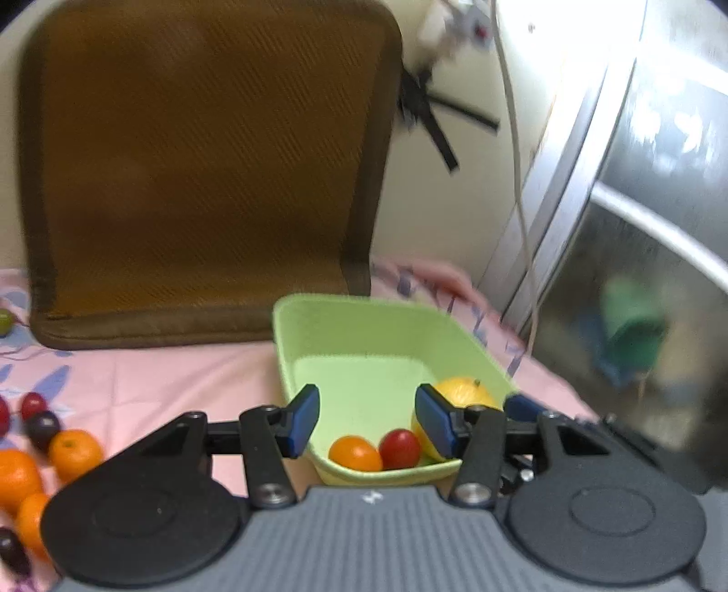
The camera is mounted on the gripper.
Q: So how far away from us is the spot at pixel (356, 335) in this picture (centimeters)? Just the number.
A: 30.3
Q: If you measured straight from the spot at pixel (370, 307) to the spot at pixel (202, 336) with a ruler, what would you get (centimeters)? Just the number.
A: 15.2
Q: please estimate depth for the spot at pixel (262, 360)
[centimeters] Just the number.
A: 26.6
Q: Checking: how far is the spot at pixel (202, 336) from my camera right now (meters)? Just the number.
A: 0.269
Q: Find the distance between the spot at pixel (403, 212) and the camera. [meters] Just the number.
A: 0.404
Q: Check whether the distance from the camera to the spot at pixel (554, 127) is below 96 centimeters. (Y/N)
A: Y
